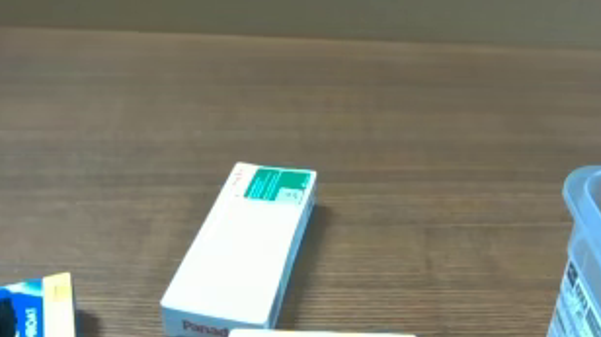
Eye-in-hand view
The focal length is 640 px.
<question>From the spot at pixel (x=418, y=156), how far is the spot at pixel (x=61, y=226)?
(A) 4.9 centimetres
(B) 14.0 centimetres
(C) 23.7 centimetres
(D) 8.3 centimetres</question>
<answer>(C) 23.7 centimetres</answer>
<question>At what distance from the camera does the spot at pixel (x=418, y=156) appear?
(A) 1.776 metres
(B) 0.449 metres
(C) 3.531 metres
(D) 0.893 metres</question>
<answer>(B) 0.449 metres</answer>
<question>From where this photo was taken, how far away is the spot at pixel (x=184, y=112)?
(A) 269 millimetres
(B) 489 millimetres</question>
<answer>(B) 489 millimetres</answer>
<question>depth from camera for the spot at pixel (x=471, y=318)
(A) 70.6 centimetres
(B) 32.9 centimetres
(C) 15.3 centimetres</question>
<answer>(B) 32.9 centimetres</answer>
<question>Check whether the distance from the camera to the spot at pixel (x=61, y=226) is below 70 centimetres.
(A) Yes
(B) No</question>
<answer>(A) Yes</answer>
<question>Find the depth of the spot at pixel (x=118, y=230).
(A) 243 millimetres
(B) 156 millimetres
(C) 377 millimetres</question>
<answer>(C) 377 millimetres</answer>
